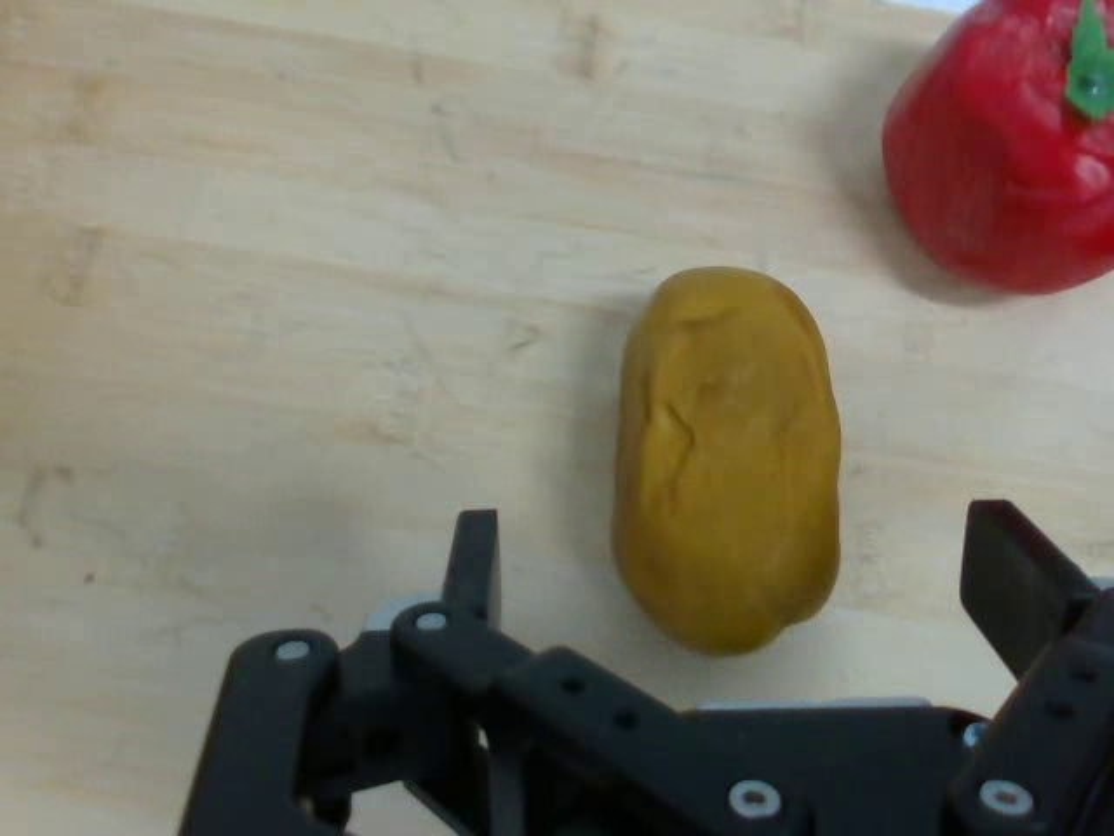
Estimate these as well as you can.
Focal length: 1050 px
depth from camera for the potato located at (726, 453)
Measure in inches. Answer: Roughly 9.4 in from the viewpoint.
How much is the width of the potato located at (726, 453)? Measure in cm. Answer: Probably around 5.2 cm.
